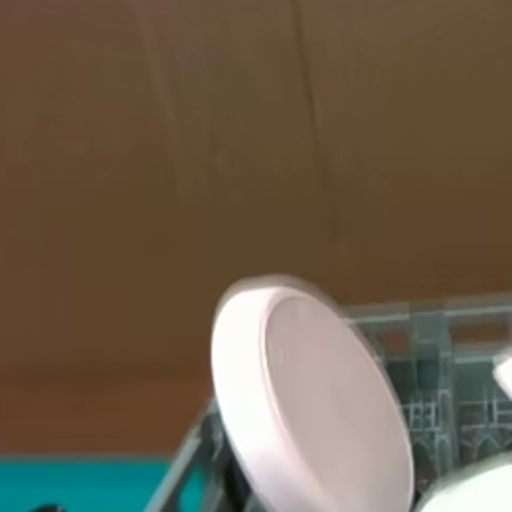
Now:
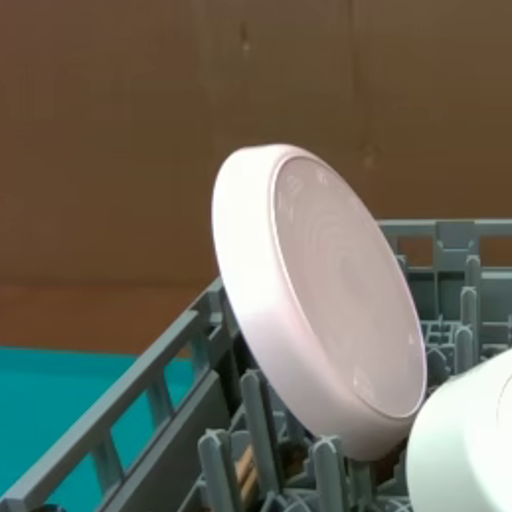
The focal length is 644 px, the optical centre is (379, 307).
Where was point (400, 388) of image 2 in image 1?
[390, 493]
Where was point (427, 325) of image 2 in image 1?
[410, 409]
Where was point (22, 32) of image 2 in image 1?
[6, 155]
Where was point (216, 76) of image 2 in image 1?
[193, 183]
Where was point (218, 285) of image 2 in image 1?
[216, 411]
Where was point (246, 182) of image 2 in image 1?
[240, 331]
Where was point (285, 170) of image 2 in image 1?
[275, 314]
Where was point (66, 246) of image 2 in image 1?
[60, 346]
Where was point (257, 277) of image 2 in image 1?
[255, 423]
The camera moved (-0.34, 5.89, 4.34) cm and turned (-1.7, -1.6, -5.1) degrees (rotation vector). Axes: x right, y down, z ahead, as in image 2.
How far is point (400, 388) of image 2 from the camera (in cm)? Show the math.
Same point in image 1: (390, 493)
Lens distortion: small
Corrected for the turn = (390, 493) rotated by (1.7, 1.6, 5.1) degrees = (392, 474)
Disparity in y = 474 - 388 = 86 px
Pixels from centre = 474 - 307 = 167 px
Depth = (focal length * move down - pixels from centre * move ahead) / disparity = (644 * 5.89 - 167 * 4.34) / 86 = (3793.16 - 724.78) / 86 = 3068.38 / 86 = 35.7 cm
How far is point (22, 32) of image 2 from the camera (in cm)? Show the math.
Same point in image 1: (6, 155)
Lens distortion: small
Corrected for the turn = (6, 155) rotated by (1.7, 1.6, 5.1) degrees = (42, 106)
Disparity in y = 106 - 32 = 74 px
Pixels from centre = 106 - 307 = -201 px
Depth = (focal length * move down - pixels from centre * move ahead) / disparity = (644 * 5.89 - (-201) * 4.34) / 74 = (3793.16 - (-872.34)) / 74 = 4665.5 / 74 = 63.0 cm
